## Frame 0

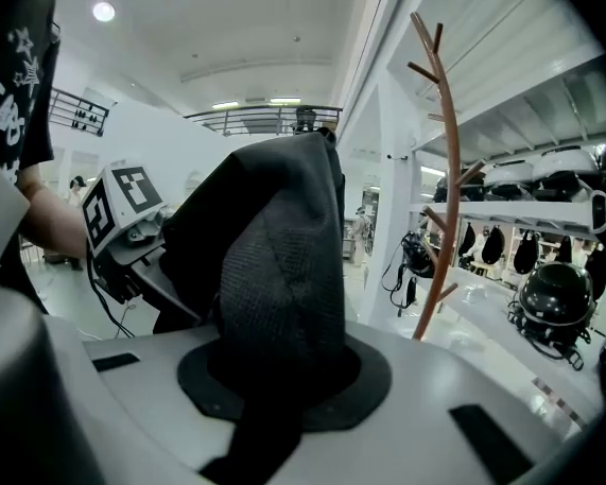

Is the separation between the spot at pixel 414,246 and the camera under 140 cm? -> yes
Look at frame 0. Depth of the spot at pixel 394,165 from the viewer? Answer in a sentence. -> The spot at pixel 394,165 is at a depth of 102.7 cm.
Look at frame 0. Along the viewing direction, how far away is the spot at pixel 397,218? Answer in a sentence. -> Measured from the camera, the spot at pixel 397,218 is 106.2 cm away.
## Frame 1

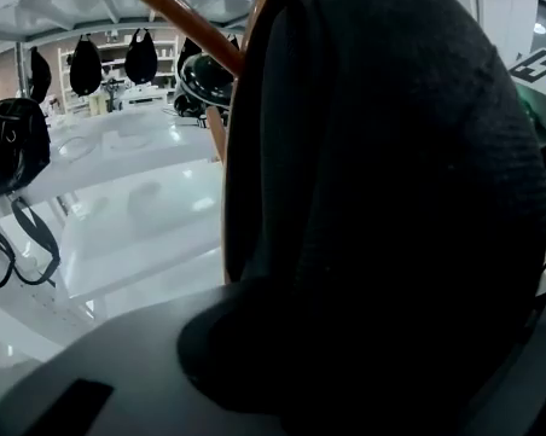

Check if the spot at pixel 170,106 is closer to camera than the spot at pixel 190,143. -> no
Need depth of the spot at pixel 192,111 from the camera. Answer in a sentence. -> The spot at pixel 192,111 lies at roughly 55.3 cm from the camera.
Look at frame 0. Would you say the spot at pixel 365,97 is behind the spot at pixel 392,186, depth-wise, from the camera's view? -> yes
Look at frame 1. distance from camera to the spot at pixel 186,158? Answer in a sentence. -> The distance between the camera and the spot at pixel 186,158 comes out to 47.3 cm.
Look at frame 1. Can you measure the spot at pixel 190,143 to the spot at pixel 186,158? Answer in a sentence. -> Between the spot at pixel 190,143 and the spot at pixel 186,158, the distance is 4.5 cm.
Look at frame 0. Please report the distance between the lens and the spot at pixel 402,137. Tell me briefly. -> The depth at the spot at pixel 402,137 is 96.5 cm.
